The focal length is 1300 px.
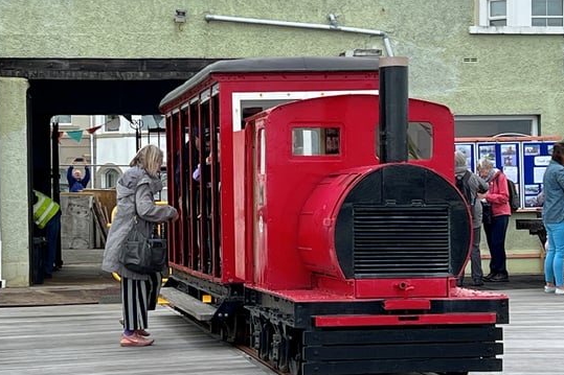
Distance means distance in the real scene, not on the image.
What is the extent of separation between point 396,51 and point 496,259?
3298 mm

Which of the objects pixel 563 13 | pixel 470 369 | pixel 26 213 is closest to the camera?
pixel 470 369

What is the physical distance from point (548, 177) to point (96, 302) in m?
5.78

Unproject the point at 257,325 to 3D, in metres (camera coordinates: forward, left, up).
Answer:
(10.20, 0.19, -1.09)

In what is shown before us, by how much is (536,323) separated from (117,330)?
4185mm

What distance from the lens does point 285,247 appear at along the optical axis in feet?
31.9

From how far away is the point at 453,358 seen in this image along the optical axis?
28.3ft

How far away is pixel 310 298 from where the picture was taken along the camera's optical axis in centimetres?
868

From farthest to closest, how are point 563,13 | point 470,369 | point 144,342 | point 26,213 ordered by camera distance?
point 563,13 → point 26,213 → point 144,342 → point 470,369

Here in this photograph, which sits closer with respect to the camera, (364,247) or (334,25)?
(364,247)

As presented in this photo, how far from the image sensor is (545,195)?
16076mm

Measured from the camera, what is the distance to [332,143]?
9.74 m

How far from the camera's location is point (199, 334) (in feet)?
41.5

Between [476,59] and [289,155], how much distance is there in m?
9.65

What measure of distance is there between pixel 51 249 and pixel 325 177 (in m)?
11.8

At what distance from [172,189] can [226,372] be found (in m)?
4.73

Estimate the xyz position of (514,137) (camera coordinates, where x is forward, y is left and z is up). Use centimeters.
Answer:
(1885, -336, 73)

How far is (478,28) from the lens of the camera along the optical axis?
18701mm

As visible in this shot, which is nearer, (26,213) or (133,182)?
(133,182)

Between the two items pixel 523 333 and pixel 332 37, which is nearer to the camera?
pixel 523 333

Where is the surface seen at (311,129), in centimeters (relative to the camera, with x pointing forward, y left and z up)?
(970, -22, 44)

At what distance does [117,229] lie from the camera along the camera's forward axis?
38.1 ft

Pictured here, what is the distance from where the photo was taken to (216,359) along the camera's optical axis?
417 inches
